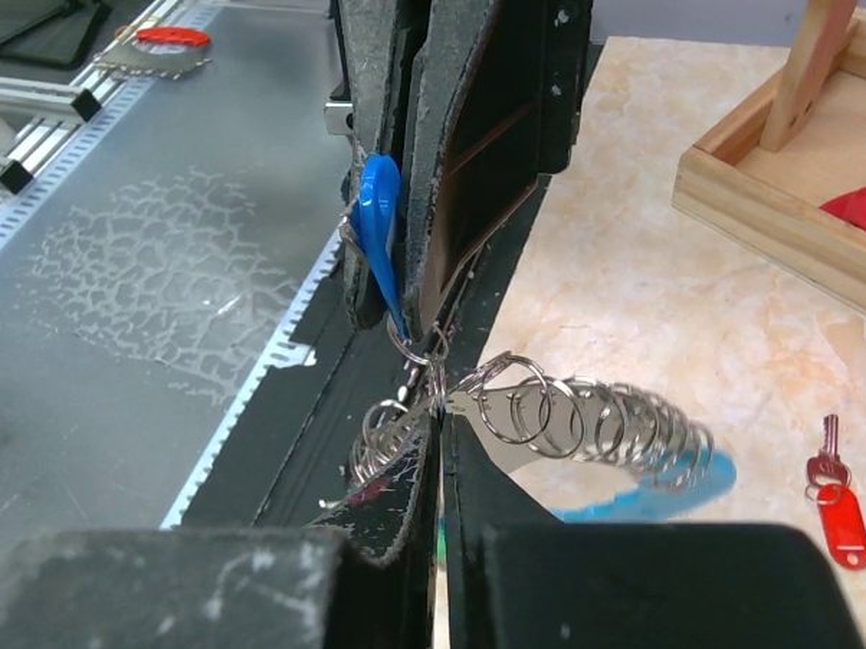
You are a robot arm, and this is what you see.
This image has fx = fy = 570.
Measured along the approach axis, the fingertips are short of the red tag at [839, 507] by 2.4 in.
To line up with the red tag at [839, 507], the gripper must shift right.
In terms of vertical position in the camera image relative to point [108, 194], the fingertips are further down.
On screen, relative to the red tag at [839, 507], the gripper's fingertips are higher.
